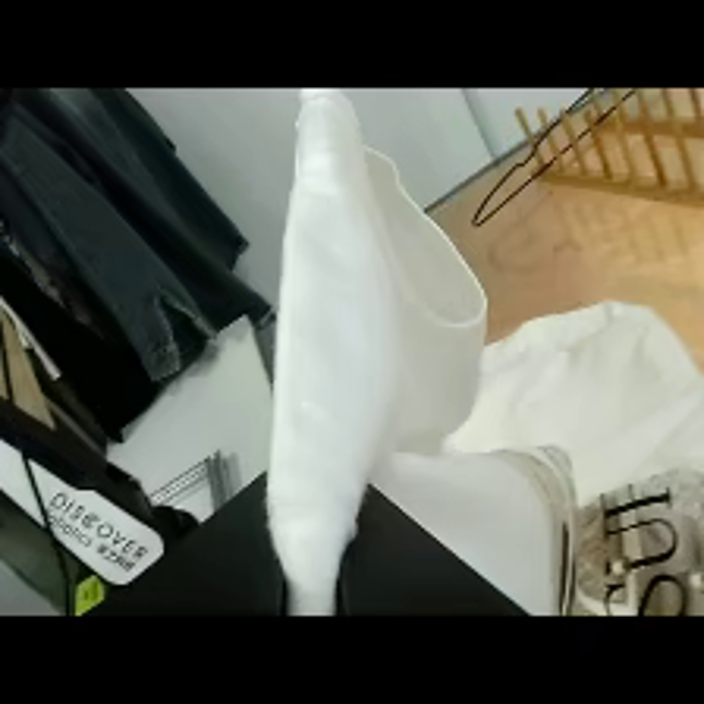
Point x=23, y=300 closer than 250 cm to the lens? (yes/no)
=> yes
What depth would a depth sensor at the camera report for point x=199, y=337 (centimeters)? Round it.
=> 110
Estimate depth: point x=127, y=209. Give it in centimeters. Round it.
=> 106
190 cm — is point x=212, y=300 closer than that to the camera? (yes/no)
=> yes
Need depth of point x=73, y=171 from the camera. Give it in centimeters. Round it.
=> 99
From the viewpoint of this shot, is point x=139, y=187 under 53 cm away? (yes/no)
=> no
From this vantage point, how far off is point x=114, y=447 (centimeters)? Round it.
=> 105
